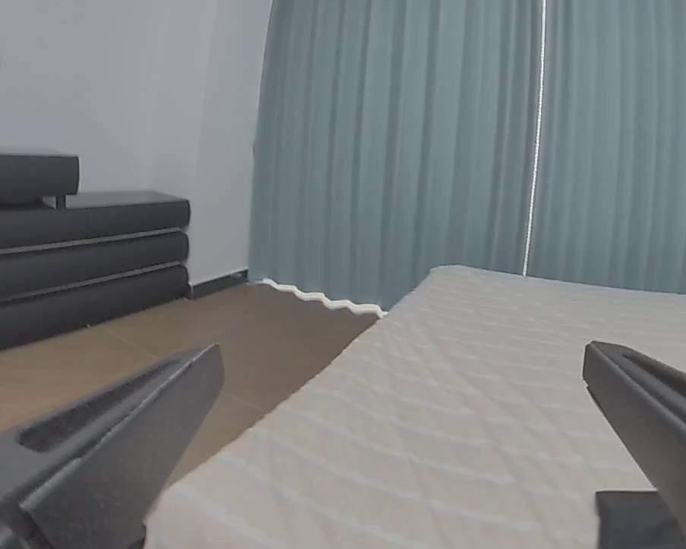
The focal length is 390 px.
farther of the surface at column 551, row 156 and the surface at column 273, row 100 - the surface at column 273, row 100
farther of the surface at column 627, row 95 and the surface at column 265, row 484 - the surface at column 627, row 95
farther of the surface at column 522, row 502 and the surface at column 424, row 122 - the surface at column 424, row 122
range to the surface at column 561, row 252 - 5.7 ft
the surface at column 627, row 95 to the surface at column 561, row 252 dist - 2.7 ft
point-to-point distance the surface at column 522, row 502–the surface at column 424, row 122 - 5.8 ft
